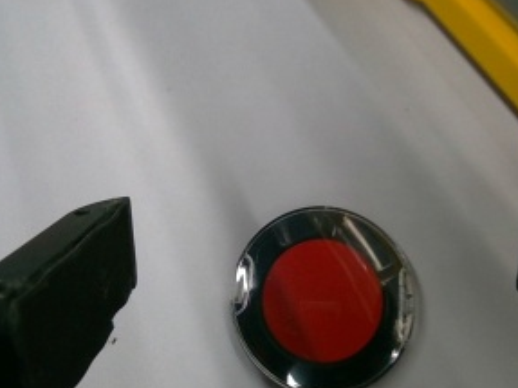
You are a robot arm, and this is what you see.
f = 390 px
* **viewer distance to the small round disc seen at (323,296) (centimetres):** 13.4
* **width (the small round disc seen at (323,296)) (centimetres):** 6.2
